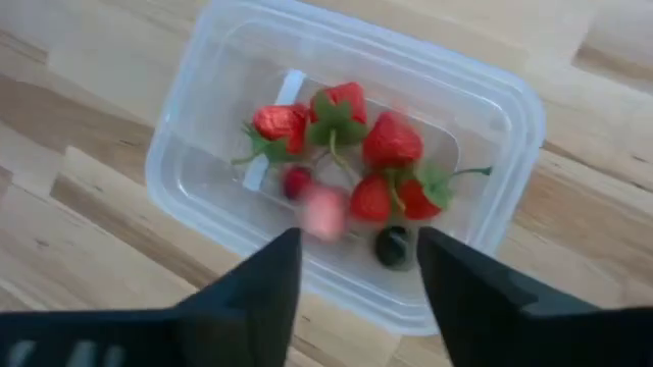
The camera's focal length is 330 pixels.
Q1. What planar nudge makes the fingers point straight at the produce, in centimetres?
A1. 1.9 cm right, 1.7 cm up

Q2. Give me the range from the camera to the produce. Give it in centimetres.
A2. about 17.2 cm

